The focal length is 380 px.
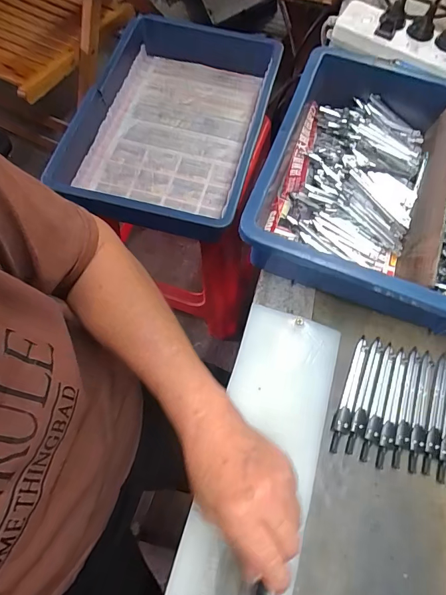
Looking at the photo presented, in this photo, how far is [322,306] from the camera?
0.40 meters

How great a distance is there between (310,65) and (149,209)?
0.27 m

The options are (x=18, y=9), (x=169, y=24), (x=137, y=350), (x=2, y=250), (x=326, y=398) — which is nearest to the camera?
(x=2, y=250)

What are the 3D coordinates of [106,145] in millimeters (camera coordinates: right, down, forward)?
(-198, -258, 655)

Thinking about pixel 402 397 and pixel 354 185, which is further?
pixel 354 185

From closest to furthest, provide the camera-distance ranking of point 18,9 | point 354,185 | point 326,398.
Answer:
point 326,398 → point 354,185 → point 18,9

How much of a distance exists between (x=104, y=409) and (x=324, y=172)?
1.121ft

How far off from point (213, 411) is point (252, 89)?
25.64 inches

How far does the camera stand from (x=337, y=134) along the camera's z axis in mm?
468

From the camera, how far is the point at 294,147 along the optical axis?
475mm

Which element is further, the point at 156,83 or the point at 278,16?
the point at 278,16

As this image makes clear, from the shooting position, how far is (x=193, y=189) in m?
0.64

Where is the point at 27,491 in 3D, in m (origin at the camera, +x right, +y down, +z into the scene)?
(-0.127, 0.126, 0.250)

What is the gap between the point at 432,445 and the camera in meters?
0.34

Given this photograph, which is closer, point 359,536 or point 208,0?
point 359,536

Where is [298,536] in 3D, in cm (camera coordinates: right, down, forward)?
(5.2, 16.3, 26.1)

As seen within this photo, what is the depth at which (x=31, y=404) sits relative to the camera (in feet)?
0.80

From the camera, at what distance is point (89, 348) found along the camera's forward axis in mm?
357

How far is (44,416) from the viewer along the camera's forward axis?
254mm

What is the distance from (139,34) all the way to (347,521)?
809 mm

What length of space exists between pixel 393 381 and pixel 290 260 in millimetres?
154

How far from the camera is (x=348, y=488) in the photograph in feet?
1.10

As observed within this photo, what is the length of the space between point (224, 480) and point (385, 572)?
0.570 ft
